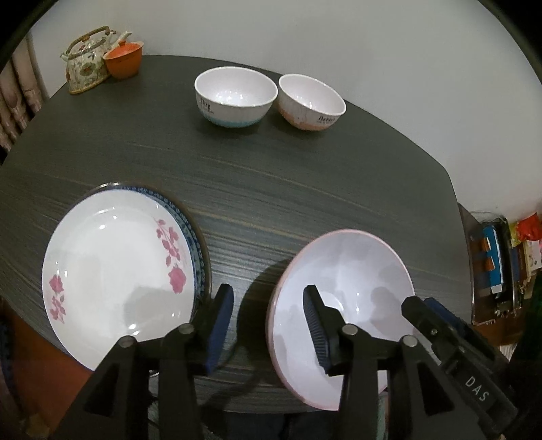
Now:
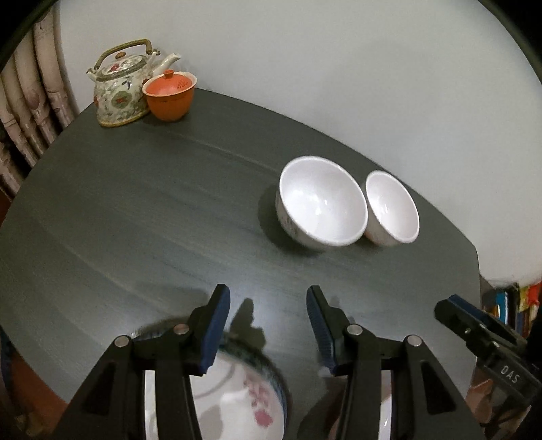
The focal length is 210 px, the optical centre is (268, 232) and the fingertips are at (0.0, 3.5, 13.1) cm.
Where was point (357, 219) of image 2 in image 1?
[268, 95]
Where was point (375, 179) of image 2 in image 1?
[292, 79]
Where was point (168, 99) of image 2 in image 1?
[122, 59]
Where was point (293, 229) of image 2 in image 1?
[207, 106]
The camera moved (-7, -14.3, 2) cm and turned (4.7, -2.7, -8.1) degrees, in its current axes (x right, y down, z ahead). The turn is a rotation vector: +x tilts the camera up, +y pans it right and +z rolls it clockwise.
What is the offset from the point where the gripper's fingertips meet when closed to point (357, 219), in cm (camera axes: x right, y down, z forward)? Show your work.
Same point in image 1: (268, 95)
Lens distortion: too large to triangulate
Depth by eye: about 24.7 cm
Right of the camera: about 11.3 cm
Down from the camera: about -1.6 cm
Offset = (right, down, depth) - fingertips = (11.3, -1.6, 24.7) - (0.0, 3.5, 13.1) = (11.3, -5.1, 11.6) cm
Between the fingers? no
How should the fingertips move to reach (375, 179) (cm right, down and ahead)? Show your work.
Same point in image 1: (292, 79)
Lens distortion: too large to triangulate
Depth by eye: about 28.5 cm
Right of the camera: about 16.5 cm
Down from the camera: about -8.2 cm
Offset = (right, down, depth) - fingertips = (16.5, -8.2, 28.5) - (0.0, 3.5, 13.1) = (16.5, -11.7, 15.4) cm
Between the fingers? no
